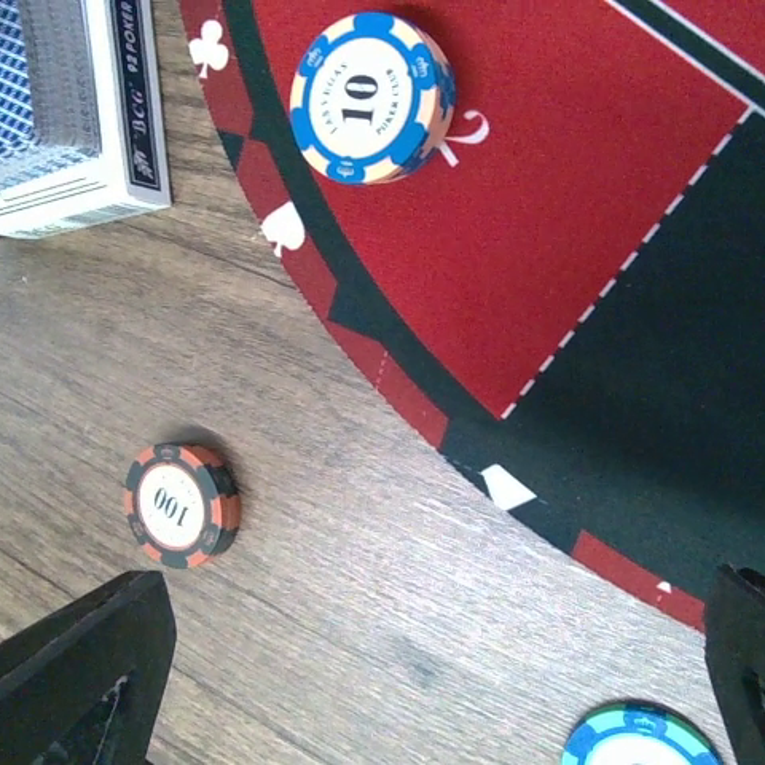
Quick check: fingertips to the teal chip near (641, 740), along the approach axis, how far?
Around 2.8 cm forward.
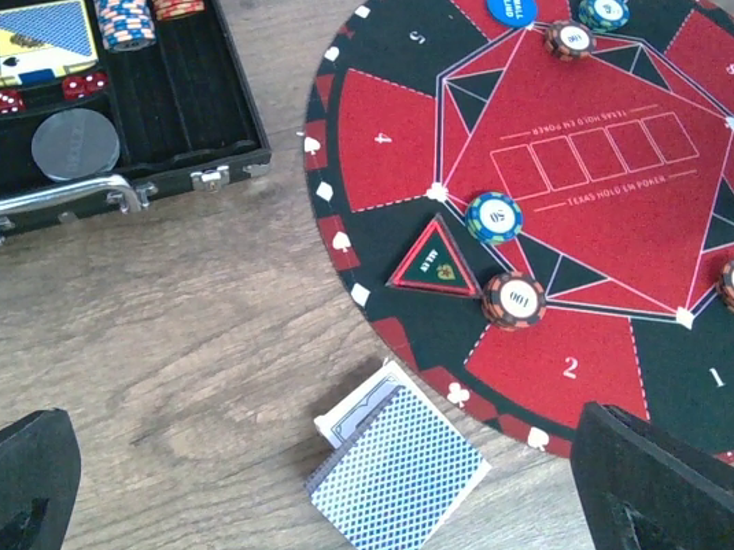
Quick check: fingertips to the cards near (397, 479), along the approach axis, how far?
Around 14.8 cm forward.
